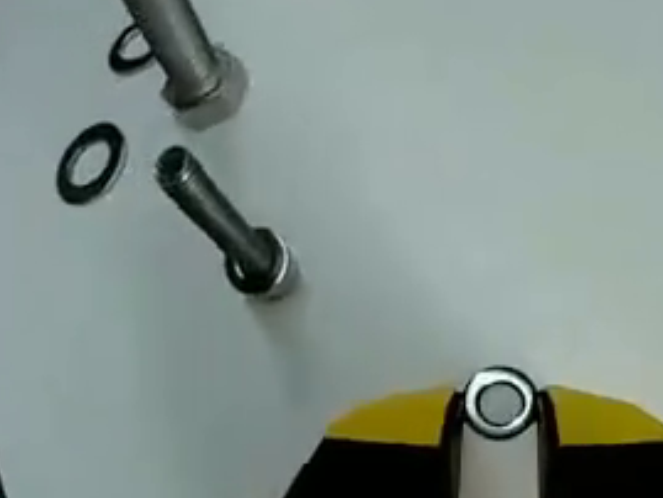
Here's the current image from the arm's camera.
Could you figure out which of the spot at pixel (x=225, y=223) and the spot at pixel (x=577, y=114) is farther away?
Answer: spot at pixel (x=577, y=114)
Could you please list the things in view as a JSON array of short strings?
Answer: ["hex-head bolt", "smaller bolt standing on its head", "flat metal washer", "partly hidden metal ring", "small round metal piece", "yellow and black gripper fingers", "pale surface"]
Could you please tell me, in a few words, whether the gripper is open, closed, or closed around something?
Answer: Closed around a small object
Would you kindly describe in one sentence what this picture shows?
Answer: A gripper with yellow and black fingers holds a small round metal piece above a pale surface, where bolts and ring-shaped washers are placed.
